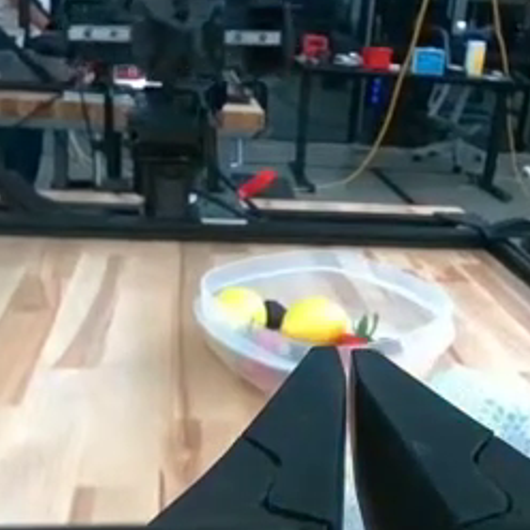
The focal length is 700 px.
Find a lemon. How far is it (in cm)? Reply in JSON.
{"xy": [315, 323], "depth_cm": 49.5}
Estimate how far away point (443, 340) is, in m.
0.46
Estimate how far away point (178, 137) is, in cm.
72.3
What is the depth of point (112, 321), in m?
0.55
